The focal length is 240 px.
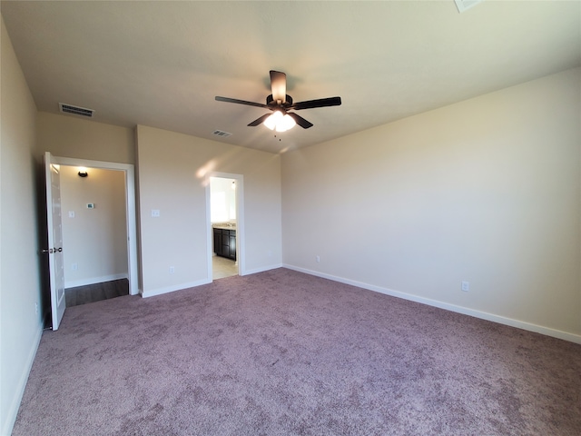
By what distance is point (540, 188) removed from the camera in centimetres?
256

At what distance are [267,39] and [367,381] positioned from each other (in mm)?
2876

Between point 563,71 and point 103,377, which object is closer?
point 103,377

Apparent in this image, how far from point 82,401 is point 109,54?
2793 mm

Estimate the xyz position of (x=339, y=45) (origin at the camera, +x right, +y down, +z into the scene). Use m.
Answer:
(0.41, -1.45, 2.01)

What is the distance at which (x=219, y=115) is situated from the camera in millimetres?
3363

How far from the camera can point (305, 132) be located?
4.06 metres

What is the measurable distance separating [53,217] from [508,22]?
481 centimetres

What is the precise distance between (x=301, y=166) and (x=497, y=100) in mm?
3263

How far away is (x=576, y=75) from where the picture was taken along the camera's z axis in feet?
7.68

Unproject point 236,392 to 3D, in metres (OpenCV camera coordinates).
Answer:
(-0.41, 1.33, 1.81)

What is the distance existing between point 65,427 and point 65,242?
3932mm

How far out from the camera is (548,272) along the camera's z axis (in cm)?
254

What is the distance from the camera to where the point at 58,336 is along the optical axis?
8.59ft

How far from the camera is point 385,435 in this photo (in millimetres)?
1466

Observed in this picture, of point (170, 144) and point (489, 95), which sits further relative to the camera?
point (170, 144)

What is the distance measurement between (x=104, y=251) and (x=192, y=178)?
2.36 meters

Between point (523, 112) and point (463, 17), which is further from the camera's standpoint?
point (523, 112)

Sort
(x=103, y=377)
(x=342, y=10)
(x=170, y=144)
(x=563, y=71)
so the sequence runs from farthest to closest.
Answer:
(x=170, y=144), (x=563, y=71), (x=103, y=377), (x=342, y=10)

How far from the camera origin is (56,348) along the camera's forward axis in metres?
2.40

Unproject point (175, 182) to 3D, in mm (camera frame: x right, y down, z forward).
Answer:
(-1990, -621, 4133)

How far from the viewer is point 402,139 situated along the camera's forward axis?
142 inches

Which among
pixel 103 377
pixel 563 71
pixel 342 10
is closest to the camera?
pixel 342 10
